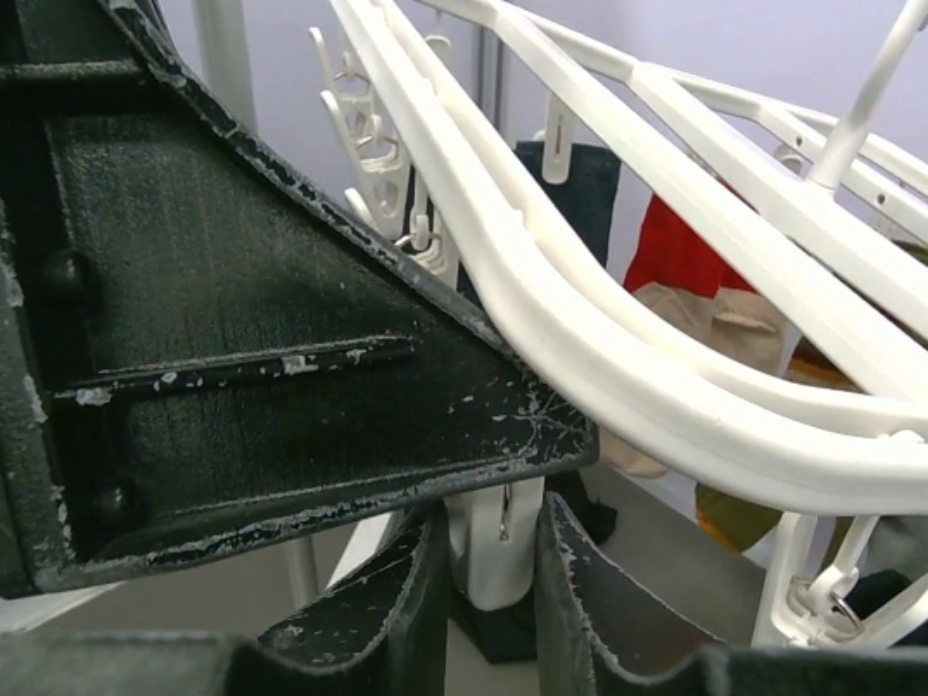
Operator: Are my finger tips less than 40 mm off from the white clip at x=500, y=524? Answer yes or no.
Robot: Yes
